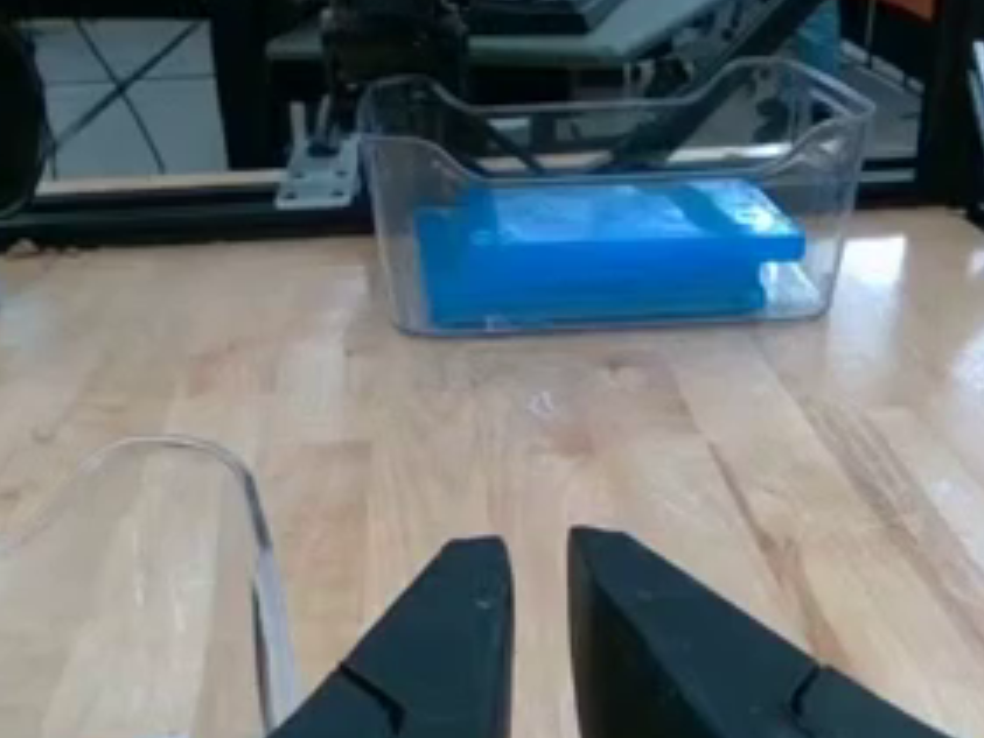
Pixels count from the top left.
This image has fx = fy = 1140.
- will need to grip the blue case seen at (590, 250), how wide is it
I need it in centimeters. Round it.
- 7cm
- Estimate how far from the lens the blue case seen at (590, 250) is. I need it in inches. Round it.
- 23in
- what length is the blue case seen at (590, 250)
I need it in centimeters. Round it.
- 20cm
